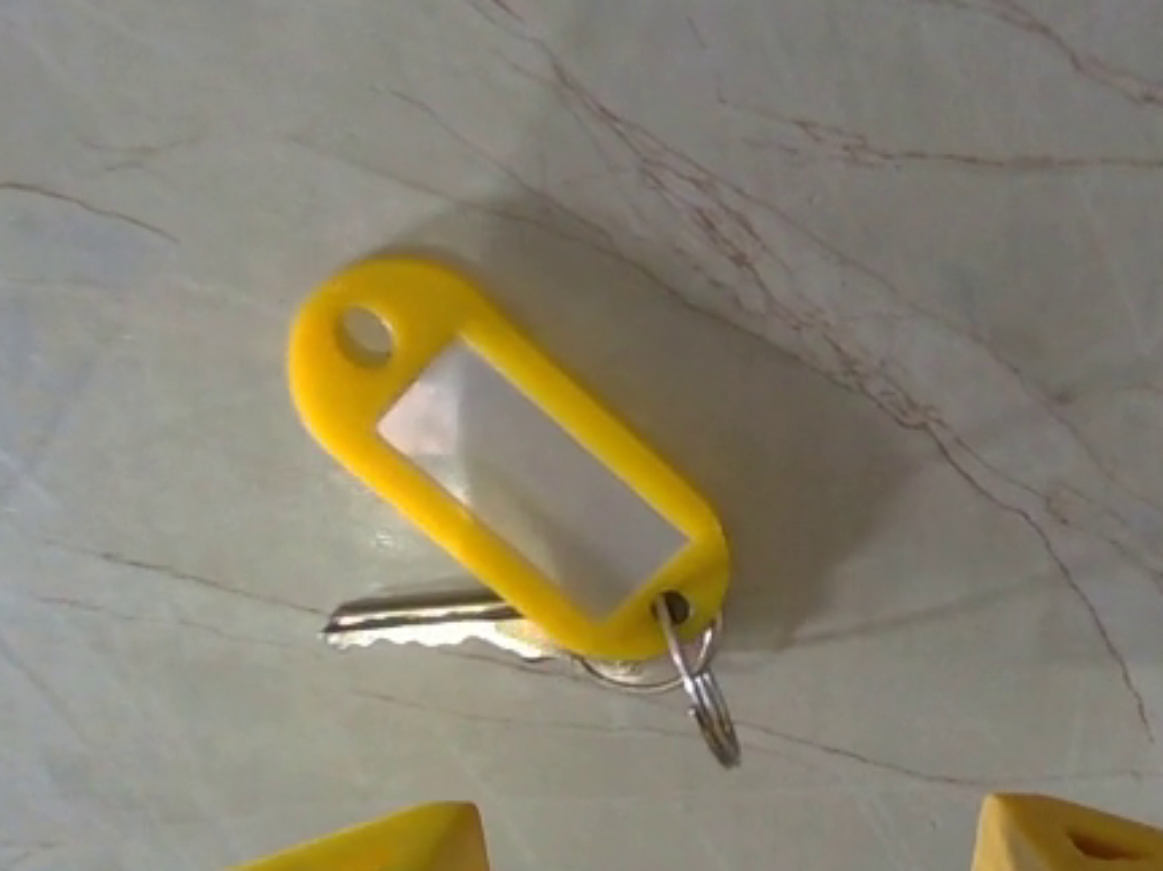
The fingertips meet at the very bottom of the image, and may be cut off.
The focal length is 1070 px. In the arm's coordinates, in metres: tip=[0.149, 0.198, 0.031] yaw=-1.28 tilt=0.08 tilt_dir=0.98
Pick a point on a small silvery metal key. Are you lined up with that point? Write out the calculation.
Small silvery metal key: pixel (442, 618)
Where the gripper would land: (736, 699)
Error right in the image ≈ -0.032 m
Error up in the image ≈ 0.009 m
Image right, in the arm's axes = (cos(yaw), sin(yaw)) = (cos(-1.28), sin(-1.28)) = (0.287, -0.958)
Image up, in the arm's axes = (-sin(yaw), cos(yaw)) = (0.958, 0.287)
Move = error right * image right + error up * image up = -0.032 * (0.287, -0.958) + 0.009 * (0.958, 0.287) = (-0.001, 0.033) m
New position = tip + move = (0.149, 0.198) + (-0.001, 0.033) = (0.148, 0.231) m
Length of the move = sqrt((-0.001)^2 + 0.033^2) = 0.033 m
Lined up (within 0.02 m)? 0.033 >= 0.02, so no
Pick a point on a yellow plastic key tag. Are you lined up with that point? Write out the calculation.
Yellow plastic key tag: pixel (425, 393)
Where the gripper would land: (736, 699)
Error right in the image ≈ -0.030 m
Error up in the image ≈ 0.035 m
Image right, in the arm's axes = (cos(yaw), sin(yaw)) = (cos(-1.28), sin(-1.28)) = (0.287, -0.958)
Image up, in the arm's axes = (-sin(yaw), cos(yaw)) = (0.958, 0.287)
Move = error right * image right + error up * image up = -0.030 * (0.287, -0.958) + 0.035 * (0.958, 0.287) = (0.025, 0.039) m
New position = tip + move = (0.149, 0.198) + (0.025, 0.039) = (0.174, 0.237) m
Length of the move = sqrt(0.025^2 + 0.039^2) = 0.046 m
Lined up (within 0.02 m)? 0.046 >= 0.02, so no
